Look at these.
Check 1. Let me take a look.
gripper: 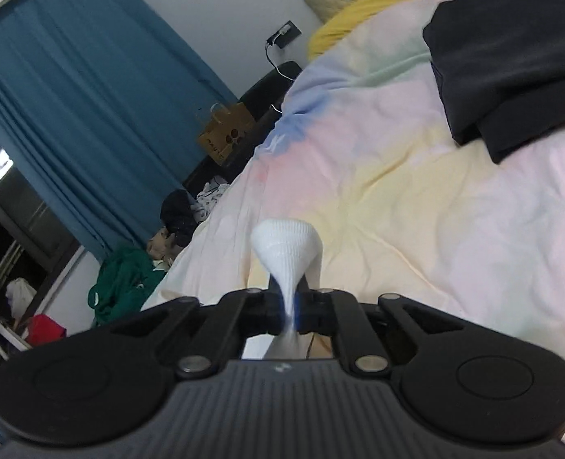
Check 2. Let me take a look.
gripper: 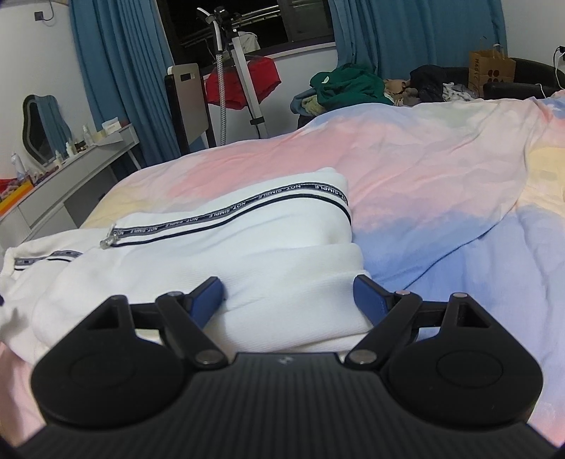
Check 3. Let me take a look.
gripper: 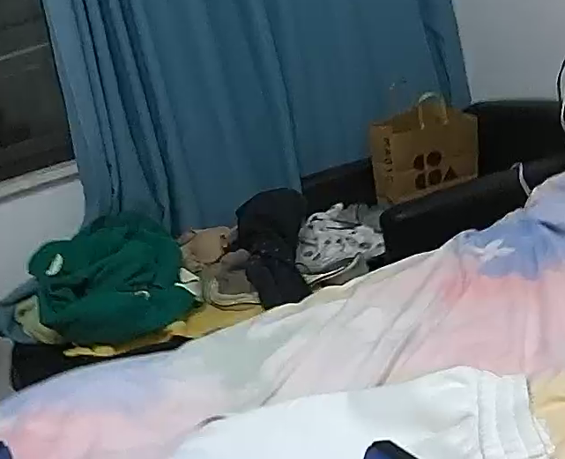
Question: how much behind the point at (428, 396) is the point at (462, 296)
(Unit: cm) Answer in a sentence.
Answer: That's about 40.3 centimetres.

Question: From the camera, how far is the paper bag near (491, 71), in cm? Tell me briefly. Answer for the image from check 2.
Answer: Depth: 100.3 centimetres.

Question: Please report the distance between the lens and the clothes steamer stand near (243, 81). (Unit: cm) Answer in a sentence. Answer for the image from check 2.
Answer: I'd estimate 104.4 centimetres.

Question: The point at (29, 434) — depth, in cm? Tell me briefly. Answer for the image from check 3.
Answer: Somewhere near 71.5 centimetres.

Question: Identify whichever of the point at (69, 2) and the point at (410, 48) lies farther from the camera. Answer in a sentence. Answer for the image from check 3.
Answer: The point at (410, 48) is farther.

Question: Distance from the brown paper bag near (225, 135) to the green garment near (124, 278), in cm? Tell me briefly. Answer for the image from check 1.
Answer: About 88.1 centimetres.

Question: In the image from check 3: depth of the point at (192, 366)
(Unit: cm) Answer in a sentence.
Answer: Its depth is about 83.4 centimetres.

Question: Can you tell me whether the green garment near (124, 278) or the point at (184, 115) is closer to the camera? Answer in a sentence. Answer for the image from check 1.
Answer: The nearer one is the green garment near (124, 278).

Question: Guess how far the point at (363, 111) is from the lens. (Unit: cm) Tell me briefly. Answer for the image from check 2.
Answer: Close to 49.5 centimetres.

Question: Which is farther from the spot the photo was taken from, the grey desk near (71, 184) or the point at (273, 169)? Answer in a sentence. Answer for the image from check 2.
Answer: The grey desk near (71, 184) lies farther out.

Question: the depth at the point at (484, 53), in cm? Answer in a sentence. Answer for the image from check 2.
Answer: I'd say 100.5 centimetres.

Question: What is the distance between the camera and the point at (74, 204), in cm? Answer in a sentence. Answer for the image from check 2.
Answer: That's 148.7 centimetres.

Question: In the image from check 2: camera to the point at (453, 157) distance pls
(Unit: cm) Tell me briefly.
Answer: Depth: 33.6 centimetres.

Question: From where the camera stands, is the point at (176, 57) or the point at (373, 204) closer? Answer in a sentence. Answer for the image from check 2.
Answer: That's the point at (373, 204).

